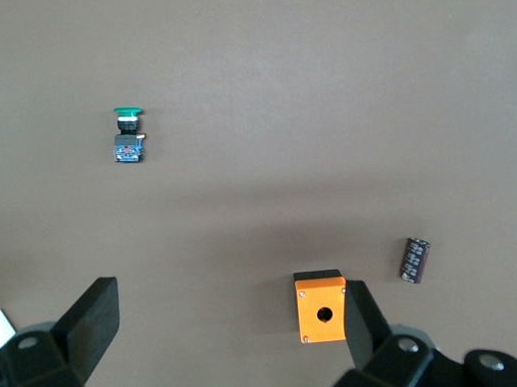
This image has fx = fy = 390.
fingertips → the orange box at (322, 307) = 41.9 centimetres.
